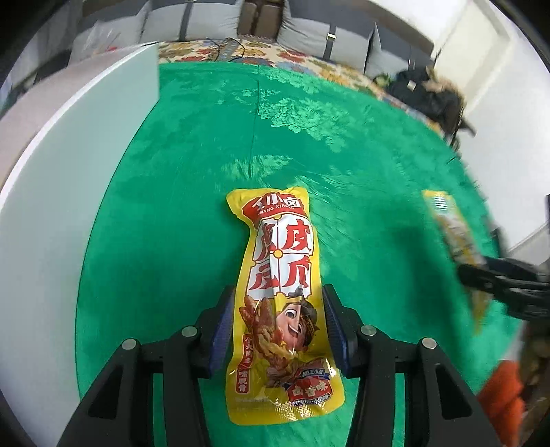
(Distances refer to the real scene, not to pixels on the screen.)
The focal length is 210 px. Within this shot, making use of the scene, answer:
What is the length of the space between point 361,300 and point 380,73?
1407 millimetres

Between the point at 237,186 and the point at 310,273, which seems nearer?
the point at 310,273

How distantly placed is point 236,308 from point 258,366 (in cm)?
3.5

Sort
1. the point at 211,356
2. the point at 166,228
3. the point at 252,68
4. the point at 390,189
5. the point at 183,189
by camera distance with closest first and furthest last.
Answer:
the point at 211,356 < the point at 166,228 < the point at 183,189 < the point at 390,189 < the point at 252,68

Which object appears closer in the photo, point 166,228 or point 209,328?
point 209,328

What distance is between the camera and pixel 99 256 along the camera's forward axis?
12.6cm

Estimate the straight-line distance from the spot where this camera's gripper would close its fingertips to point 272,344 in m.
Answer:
0.040

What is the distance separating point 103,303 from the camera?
11.2cm

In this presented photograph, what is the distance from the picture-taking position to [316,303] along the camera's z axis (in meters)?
0.106

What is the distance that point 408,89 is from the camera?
0.847 metres

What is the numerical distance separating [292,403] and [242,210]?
0.128m

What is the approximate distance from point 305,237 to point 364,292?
8.9cm

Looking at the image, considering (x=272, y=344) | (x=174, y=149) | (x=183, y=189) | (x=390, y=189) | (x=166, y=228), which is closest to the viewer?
(x=272, y=344)

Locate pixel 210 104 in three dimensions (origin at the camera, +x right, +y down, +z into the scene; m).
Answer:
(-0.096, -0.189, 0.251)

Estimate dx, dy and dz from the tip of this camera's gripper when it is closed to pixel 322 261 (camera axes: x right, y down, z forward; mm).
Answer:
(38, -14, 45)

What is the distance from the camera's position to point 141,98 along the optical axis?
0.583 feet

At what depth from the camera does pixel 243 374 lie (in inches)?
3.53

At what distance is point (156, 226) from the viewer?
152mm

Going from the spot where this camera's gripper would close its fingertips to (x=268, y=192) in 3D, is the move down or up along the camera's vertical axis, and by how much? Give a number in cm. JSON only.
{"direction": "up", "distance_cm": 6.7}

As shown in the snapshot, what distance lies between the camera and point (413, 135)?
0.404m

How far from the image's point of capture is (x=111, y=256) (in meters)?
0.130

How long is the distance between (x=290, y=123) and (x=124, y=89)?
0.218 meters

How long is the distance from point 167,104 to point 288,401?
354 millimetres

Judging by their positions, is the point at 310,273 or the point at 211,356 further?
the point at 310,273

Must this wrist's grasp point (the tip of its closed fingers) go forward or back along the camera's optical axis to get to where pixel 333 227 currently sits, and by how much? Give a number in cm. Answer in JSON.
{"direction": "forward", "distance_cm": 6.4}

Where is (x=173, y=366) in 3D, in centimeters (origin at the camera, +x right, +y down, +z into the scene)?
(-3.4, 4.2, 5.3)

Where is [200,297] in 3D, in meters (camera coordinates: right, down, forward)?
(-0.054, 0.043, 0.138)
